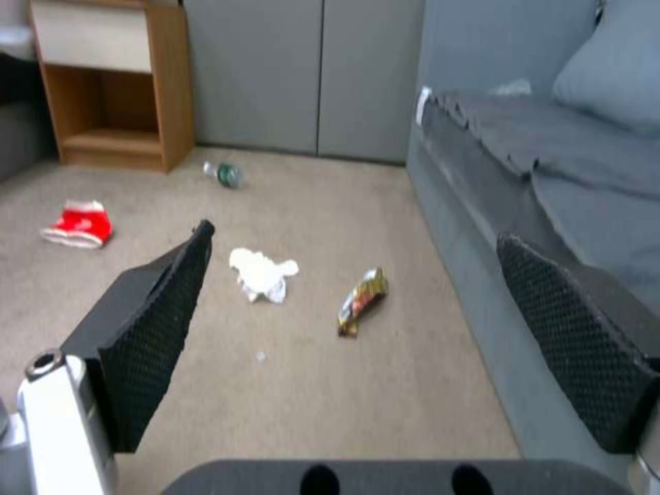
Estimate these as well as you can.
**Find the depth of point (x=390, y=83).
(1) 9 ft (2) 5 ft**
2

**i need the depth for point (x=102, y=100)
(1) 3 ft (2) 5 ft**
2

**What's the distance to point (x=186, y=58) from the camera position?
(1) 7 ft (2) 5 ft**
2

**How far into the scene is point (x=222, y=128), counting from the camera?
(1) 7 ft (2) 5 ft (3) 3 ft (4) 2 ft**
2

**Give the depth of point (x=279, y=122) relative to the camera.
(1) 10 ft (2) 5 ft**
2

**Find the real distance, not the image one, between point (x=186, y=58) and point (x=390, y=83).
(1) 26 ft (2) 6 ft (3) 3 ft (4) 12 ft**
3

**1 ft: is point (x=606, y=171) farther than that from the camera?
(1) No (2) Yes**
2

